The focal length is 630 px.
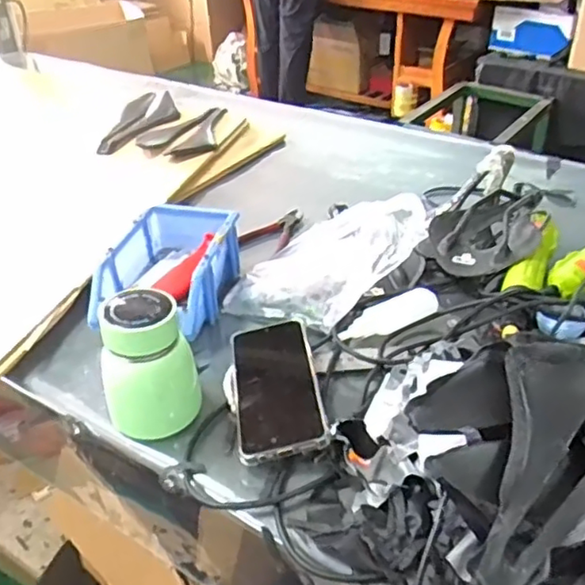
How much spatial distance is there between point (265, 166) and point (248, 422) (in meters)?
0.572

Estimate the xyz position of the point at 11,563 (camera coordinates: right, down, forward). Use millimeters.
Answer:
(-555, 537, 1236)

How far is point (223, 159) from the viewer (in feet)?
3.373

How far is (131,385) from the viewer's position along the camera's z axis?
21.56 inches

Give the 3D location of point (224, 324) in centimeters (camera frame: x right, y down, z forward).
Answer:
(-7.9, 3.7, 72.5)

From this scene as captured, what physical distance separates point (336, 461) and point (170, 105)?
0.859 meters

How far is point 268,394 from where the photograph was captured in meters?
0.570

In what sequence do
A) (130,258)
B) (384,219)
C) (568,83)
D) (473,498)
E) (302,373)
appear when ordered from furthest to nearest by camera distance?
(568,83), (130,258), (384,219), (302,373), (473,498)

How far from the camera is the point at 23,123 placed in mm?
1166

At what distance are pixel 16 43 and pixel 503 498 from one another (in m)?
1.754

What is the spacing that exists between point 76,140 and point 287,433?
0.771 metres

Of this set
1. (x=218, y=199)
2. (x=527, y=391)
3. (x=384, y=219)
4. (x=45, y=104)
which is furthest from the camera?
(x=45, y=104)

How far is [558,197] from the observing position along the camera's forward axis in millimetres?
938

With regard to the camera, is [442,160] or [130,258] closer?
[130,258]

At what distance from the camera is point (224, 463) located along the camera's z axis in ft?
1.807

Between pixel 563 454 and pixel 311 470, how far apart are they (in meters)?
0.198

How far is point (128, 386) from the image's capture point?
547 millimetres

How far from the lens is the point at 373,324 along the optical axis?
66.9 cm

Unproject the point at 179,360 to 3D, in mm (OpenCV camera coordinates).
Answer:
(-100, 60, 553)

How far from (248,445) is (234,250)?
275 mm

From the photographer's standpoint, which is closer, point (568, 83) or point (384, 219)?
point (384, 219)

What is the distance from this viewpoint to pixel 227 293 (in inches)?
28.73

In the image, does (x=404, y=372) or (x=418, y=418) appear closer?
(x=418, y=418)
